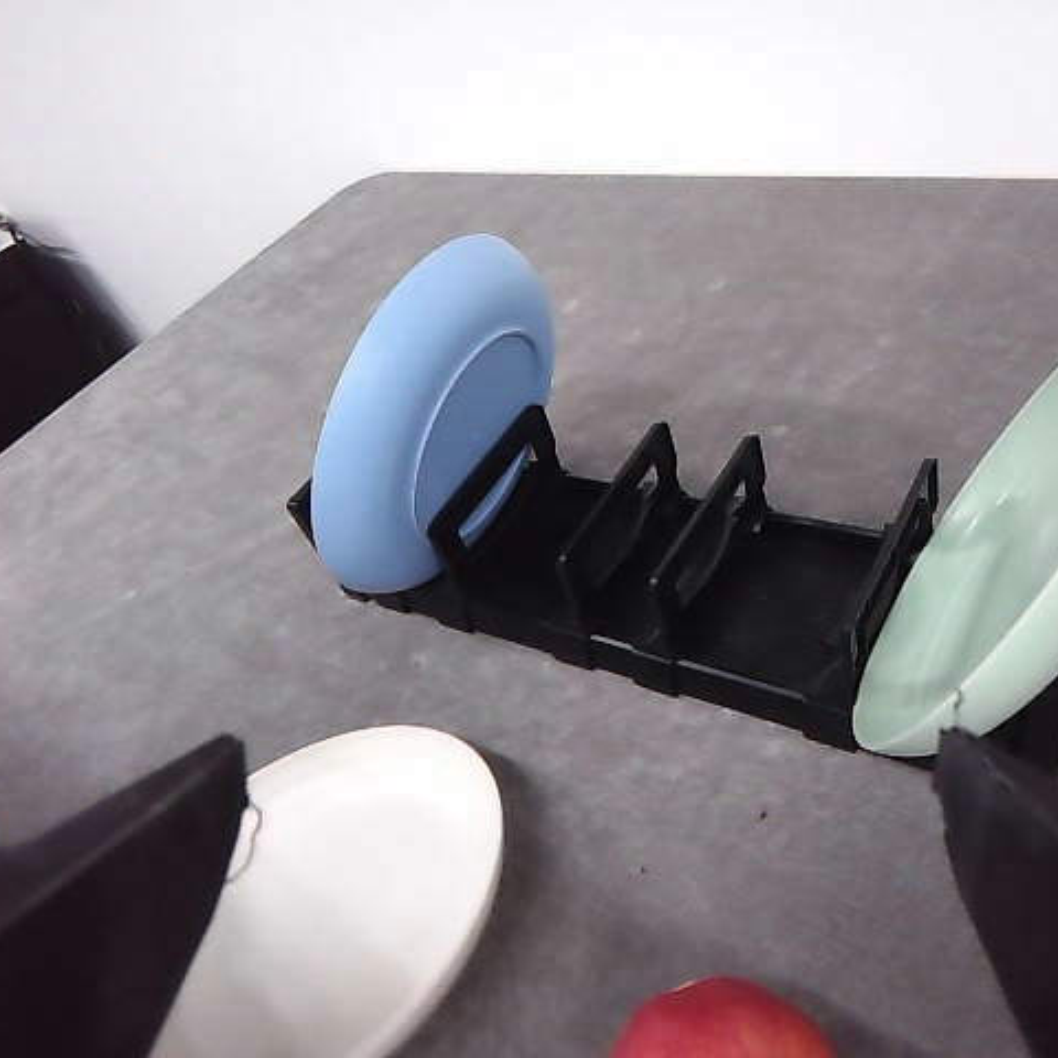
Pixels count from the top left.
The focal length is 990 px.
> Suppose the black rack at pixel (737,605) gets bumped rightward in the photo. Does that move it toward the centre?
No.
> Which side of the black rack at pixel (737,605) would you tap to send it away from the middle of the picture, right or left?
Left.
